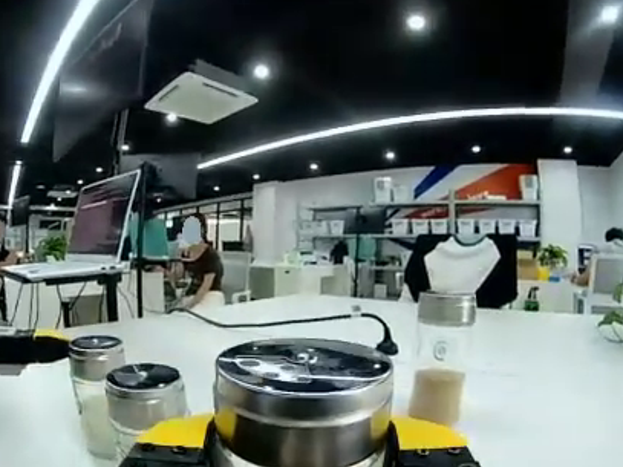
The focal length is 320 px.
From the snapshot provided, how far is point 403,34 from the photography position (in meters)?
2.498

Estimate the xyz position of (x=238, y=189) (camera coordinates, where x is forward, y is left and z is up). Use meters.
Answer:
(6.005, 1.383, 0.862)

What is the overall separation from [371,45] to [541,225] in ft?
11.087

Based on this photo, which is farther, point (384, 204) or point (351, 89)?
point (384, 204)

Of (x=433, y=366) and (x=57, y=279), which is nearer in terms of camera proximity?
(x=433, y=366)

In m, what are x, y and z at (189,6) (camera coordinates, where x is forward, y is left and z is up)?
(2.067, 0.978, 1.935)

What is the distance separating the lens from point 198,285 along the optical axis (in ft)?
7.377

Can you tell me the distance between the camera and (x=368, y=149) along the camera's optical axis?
210.92 inches

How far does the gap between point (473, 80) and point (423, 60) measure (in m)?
0.702

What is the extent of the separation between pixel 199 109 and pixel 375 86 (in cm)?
201.1

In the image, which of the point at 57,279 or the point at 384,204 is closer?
the point at 57,279

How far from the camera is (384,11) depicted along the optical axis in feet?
7.265

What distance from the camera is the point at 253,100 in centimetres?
318.0

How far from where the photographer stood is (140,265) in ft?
5.746

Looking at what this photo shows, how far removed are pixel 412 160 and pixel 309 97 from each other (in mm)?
2345

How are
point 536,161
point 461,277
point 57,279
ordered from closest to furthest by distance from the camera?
point 57,279
point 461,277
point 536,161

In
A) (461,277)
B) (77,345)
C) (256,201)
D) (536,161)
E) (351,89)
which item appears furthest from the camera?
(256,201)

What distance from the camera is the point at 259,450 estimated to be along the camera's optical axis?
0.068 metres

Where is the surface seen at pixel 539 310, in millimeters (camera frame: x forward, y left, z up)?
(2113, -1879, -559)

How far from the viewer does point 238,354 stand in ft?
0.308

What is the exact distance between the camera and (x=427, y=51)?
8.842 ft

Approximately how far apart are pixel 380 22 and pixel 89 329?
116.82 inches

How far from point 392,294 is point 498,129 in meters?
3.064
